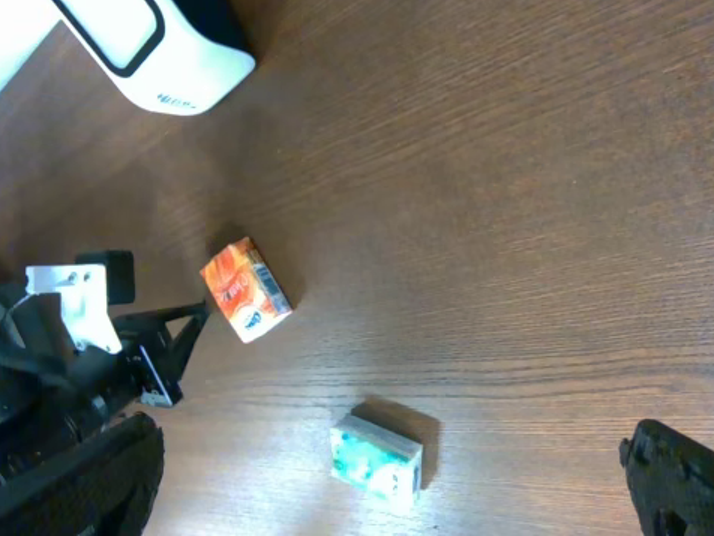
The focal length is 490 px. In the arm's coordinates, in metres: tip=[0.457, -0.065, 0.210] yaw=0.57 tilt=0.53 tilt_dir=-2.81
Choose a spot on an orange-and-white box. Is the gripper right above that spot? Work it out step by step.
Orange-and-white box: at (249, 296)
Where the gripper would land: (586, 226)
Error right in the image ~ -0.253 m
Error up in the image ~ -0.087 m
Image right, in the arm's axes = (cos(yaw), sin(yaw)) = (cos(0.57), sin(0.57)) = (0.842, 0.540)
Image up, in the arm's axes = (-sin(yaw), cos(yaw)) = (-0.540, 0.842)
Move = error right * image right + error up * image up = -0.253 * (0.842, 0.540) + (-0.087) * (-0.540, 0.842) = (-0.166, -0.210) m
New position = tip + move = (0.457, -0.065) + (-0.166, -0.210) = (0.291, -0.275) m
Distance to move = sqrt((-0.166)**2 + (-0.210)**2) = 0.268 m
Lined up (within 0.02 m)? 0.268 >= 0.02, so no
